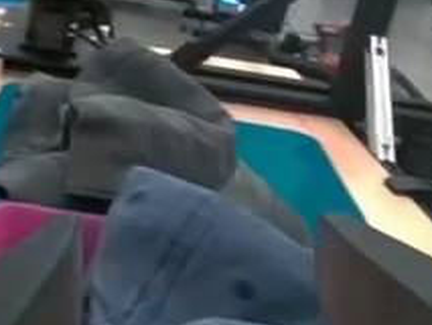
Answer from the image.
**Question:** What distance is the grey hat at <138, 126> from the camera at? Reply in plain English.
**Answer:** Along the camera's viewing axis, the grey hat at <138, 126> is 36.4 centimeters out.

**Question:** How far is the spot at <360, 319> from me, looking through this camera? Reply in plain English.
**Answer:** The z-distance from the camera to the spot at <360, 319> is 9.2 centimeters.

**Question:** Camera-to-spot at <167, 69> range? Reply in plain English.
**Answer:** The depth of the spot at <167, 69> is 47.3 centimeters.

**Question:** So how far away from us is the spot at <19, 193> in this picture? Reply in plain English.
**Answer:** The spot at <19, 193> sits 34.8 centimeters from the camera.

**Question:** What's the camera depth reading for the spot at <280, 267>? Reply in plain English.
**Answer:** Measured from the camera, the spot at <280, 267> is 30.9 centimeters away.

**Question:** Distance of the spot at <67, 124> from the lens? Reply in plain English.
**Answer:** Relative to the camera, the spot at <67, 124> sits at a depth of 38.1 centimeters.

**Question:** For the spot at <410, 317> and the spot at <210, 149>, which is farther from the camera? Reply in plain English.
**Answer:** Between the spot at <210, 149> and the spot at <410, 317>, the one that lies farther from the camera is the spot at <210, 149>.

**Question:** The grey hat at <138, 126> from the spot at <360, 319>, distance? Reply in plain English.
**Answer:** The Euclidean distance from the grey hat at <138, 126> to the spot at <360, 319> measures 28.2 centimeters.

